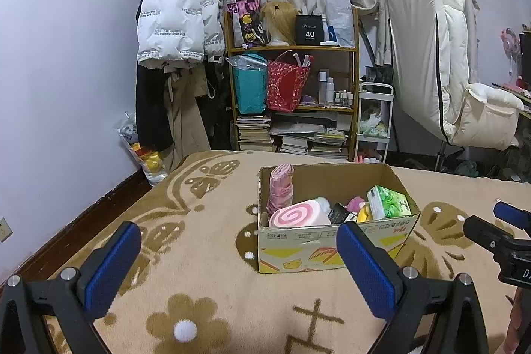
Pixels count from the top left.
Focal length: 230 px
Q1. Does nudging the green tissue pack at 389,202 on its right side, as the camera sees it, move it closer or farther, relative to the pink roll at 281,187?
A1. closer

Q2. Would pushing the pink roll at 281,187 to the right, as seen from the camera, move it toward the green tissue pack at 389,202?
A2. yes

